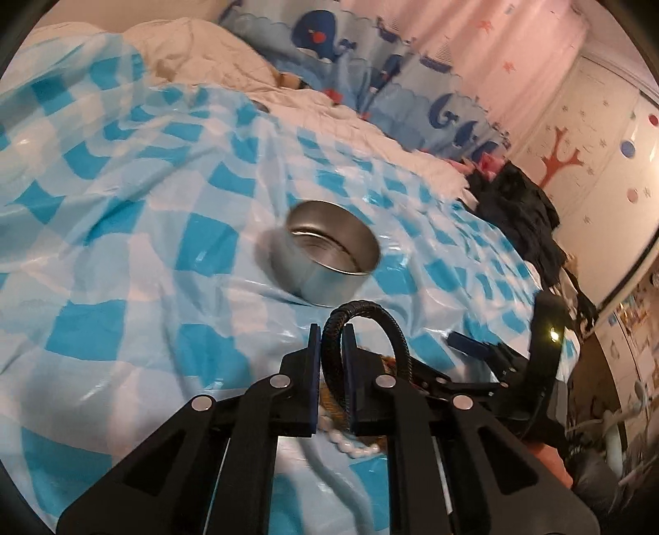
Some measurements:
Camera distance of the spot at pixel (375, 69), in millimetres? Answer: roughly 845 mm
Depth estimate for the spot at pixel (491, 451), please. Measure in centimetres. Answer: roughly 4.7 cm
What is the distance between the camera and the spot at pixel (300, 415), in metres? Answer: roughly 0.068 m
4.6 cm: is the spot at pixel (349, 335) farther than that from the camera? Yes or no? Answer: yes
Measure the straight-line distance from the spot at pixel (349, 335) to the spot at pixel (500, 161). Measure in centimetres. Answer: roughly 171.3 cm
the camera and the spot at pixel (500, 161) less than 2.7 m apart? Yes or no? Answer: yes
